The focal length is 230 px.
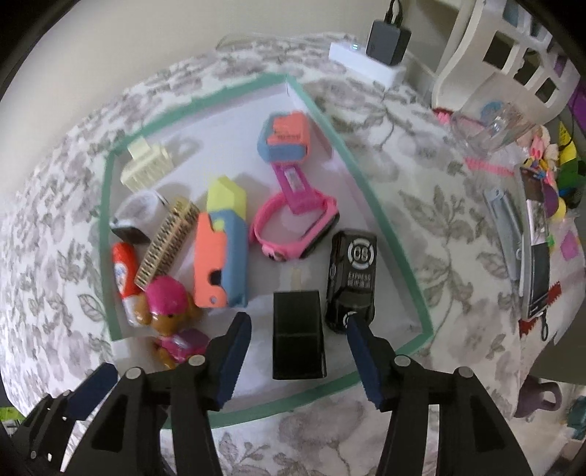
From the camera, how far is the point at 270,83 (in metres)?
0.193

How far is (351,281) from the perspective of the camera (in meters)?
0.132

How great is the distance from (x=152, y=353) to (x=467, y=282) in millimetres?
263

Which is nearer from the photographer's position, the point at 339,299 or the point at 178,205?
the point at 339,299

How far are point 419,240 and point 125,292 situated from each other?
0.800 ft

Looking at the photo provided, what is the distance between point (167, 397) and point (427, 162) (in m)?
0.266

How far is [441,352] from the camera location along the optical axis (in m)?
0.145

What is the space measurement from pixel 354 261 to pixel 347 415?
0.115 metres

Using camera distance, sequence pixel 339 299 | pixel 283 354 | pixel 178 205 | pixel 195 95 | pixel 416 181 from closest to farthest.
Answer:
pixel 283 354 < pixel 339 299 < pixel 178 205 < pixel 416 181 < pixel 195 95

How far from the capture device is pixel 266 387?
0.141 m

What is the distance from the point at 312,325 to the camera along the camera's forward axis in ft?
0.380

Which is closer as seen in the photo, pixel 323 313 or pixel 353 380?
pixel 353 380

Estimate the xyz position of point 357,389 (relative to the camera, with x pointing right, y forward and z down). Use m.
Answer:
(0.044, 0.141, 0.096)

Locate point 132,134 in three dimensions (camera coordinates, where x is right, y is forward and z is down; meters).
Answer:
(-0.183, 0.173, -0.138)

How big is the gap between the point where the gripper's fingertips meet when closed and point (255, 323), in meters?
0.039

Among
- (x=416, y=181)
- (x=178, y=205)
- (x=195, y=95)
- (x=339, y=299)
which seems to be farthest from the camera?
(x=195, y=95)

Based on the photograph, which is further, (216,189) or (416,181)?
(416,181)

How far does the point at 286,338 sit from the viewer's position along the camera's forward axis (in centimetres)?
11.4

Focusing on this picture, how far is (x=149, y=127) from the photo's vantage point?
0.178 m

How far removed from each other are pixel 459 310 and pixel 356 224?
11.8 cm

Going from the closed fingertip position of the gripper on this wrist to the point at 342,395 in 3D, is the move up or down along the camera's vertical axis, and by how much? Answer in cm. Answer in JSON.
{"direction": "down", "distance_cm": 6.4}

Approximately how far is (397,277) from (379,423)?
116 millimetres

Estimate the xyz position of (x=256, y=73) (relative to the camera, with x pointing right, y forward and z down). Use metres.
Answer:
(-0.056, 0.228, -0.252)

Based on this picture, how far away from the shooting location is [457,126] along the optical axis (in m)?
0.201

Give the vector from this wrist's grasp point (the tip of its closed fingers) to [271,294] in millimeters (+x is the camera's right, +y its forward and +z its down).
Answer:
(-19, 27, -11)

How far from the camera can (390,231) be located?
14.1cm

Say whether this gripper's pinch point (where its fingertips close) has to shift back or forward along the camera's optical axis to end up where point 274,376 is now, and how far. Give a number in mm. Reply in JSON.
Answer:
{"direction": "back", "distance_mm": 18}
